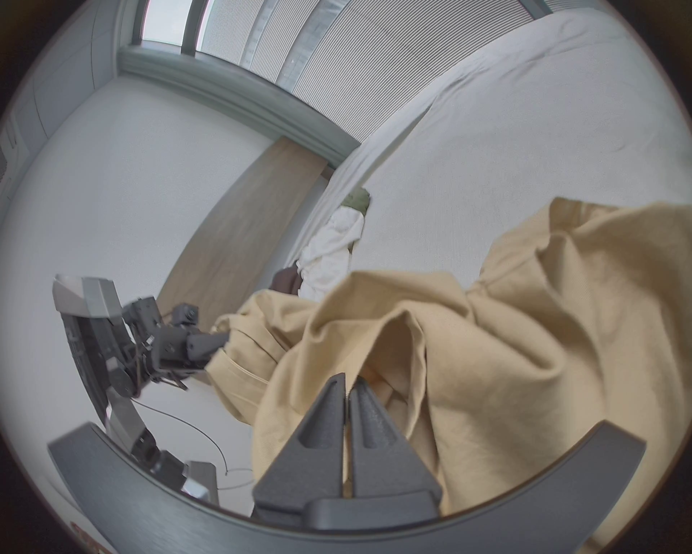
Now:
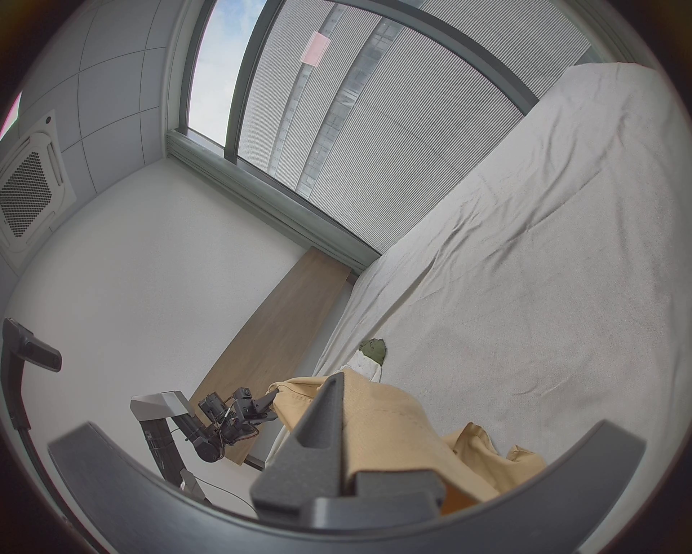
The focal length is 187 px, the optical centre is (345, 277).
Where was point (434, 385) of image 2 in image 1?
[456, 190]
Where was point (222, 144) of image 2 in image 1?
[179, 44]
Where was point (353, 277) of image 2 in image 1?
[329, 171]
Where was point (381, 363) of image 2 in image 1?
[363, 212]
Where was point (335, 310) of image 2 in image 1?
[309, 203]
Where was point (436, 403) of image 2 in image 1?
[468, 208]
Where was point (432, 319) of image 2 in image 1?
[436, 141]
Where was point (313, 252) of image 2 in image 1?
[283, 142]
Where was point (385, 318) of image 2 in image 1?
[369, 175]
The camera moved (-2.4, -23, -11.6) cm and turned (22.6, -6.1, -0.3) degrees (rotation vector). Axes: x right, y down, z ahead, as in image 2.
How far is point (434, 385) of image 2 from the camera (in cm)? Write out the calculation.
Same point in image 1: (456, 190)
Lens distortion: too large to triangulate
Depth: about 30.8 cm
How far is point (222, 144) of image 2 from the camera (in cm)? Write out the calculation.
Same point in image 1: (179, 44)
Lens distortion: too large to triangulate
Depth: about 133.7 cm
